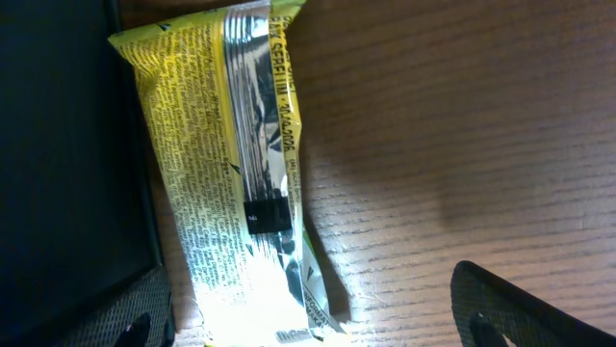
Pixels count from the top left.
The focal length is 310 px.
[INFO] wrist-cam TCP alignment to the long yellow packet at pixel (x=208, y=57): Left 2.6 centimetres, up 6.4 centimetres
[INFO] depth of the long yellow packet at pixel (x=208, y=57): 8.4 centimetres
